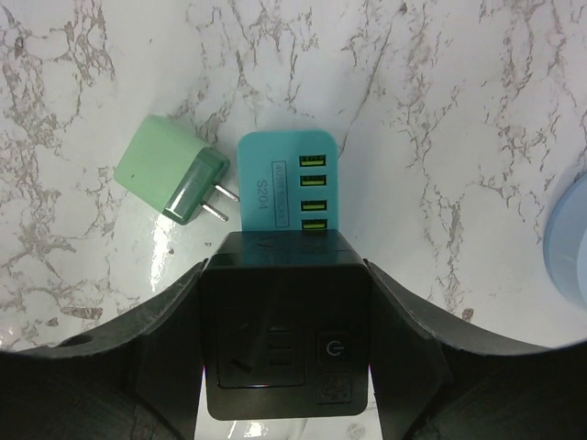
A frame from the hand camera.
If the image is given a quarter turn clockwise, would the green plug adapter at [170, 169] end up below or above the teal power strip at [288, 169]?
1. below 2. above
2
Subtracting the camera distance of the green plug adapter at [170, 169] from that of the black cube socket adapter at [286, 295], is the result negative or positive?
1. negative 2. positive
1
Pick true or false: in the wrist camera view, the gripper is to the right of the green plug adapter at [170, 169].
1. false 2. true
2
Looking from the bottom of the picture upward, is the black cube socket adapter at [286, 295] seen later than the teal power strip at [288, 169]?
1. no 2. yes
1
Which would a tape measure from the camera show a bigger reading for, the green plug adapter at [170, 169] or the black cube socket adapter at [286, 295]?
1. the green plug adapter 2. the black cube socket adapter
1
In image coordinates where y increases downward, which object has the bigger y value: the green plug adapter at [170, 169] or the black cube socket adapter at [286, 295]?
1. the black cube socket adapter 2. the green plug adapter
1
